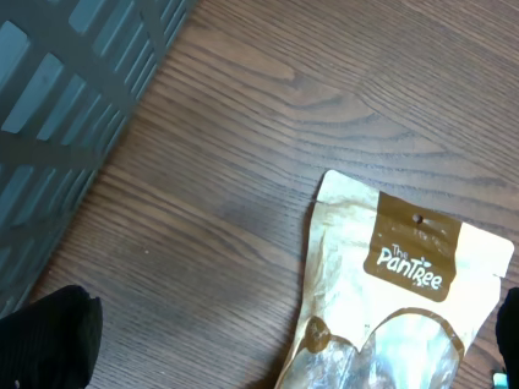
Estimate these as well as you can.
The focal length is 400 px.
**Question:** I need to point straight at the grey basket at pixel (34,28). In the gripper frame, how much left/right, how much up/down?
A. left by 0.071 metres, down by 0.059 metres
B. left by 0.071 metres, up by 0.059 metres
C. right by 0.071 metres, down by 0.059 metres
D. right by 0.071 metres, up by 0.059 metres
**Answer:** B

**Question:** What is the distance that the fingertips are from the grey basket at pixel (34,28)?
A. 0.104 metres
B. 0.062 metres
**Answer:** A

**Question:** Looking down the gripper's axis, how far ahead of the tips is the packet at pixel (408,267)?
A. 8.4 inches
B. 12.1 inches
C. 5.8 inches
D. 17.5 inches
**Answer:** C

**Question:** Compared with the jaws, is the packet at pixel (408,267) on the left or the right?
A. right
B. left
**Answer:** A

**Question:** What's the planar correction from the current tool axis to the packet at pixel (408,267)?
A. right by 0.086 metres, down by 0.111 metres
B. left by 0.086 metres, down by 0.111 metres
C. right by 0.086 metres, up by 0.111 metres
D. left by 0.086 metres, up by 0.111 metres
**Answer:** A

